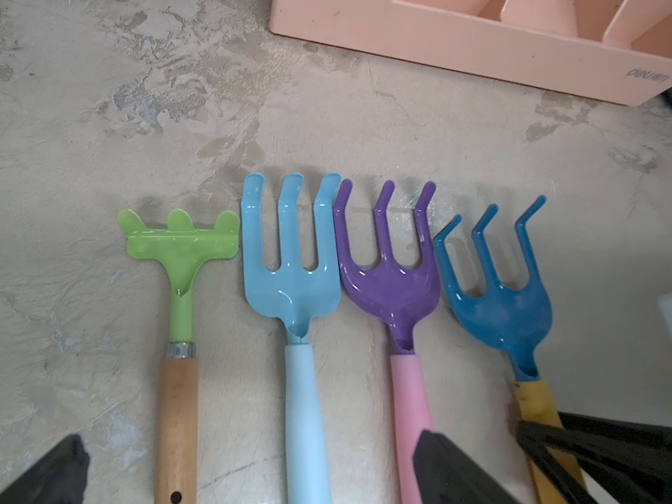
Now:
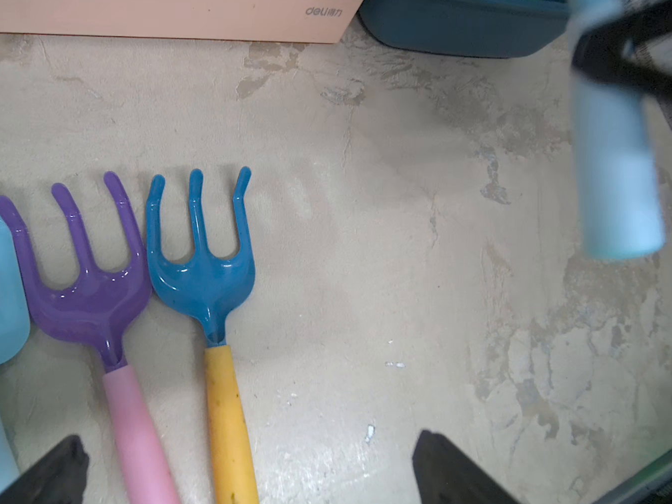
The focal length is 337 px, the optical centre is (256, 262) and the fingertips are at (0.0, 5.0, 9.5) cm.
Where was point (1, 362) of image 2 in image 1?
[321, 315]
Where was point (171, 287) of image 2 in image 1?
[464, 303]
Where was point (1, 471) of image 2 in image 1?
[313, 403]
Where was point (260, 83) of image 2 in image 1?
[548, 130]
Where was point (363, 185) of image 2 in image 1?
[644, 257]
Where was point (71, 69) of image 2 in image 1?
[387, 86]
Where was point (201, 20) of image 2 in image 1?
[517, 64]
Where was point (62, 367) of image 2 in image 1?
[350, 335]
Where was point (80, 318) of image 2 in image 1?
[377, 299]
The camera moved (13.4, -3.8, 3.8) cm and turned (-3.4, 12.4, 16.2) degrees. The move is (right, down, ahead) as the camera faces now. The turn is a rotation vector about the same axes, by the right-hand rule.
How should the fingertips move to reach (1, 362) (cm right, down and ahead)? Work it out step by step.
In image 1: (321, 315)
Lens distortion: small
With the camera's turn undone = (321, 315) rotated by (3.4, -12.4, -16.2) degrees = (257, 284)
Shift in x = 257 - 1 = 256 px
Pixels from centre = 257 - 256 = 1 px
Depth = (focal length × move right - pixels from centre × move ahead) / shift = (337 × 13.4 - 1 × 3.8) / 256 = (4515.8 - 3.8) / 256 = 4512 / 256 = 17.6 cm
Right of the camera ≈ -13.3 cm
Down from the camera ≈ 5.0 cm
Offset = (right, down, depth) - fingertips = (-13.3, 5.0, 17.6) - (0.0, 5.0, 9.5) = (-13.3, 0.0, 8.1) cm
If I closed now, would that point be between the fingertips? no
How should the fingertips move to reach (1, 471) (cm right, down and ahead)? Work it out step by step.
In image 1: (313, 403)
Lens distortion: small
With the camera's turn undone = (313, 403) rotated by (3.4, -12.4, -16.2) degrees = (273, 367)
Shift in x = 273 - 1 = 272 px
Pixels from centre = 273 - 256 = 17 px
Depth = (focal length × move right - pixels from centre × move ahead) / shift = (337 × 13.4 - 17 × 3.8) / 272 = (4515.8 - 64.6) / 272 = 4451.2 / 272 = 16.4 cm
Right of the camera ≈ -12.4 cm
Down from the camera ≈ 9.6 cm
Offset = (right, down, depth) - fingertips = (-12.4, 9.6, 16.4) - (0.0, 5.0, 9.5) = (-12.4, 4.6, 6.9) cm
If I closed now, would that point be between the fingertips? no
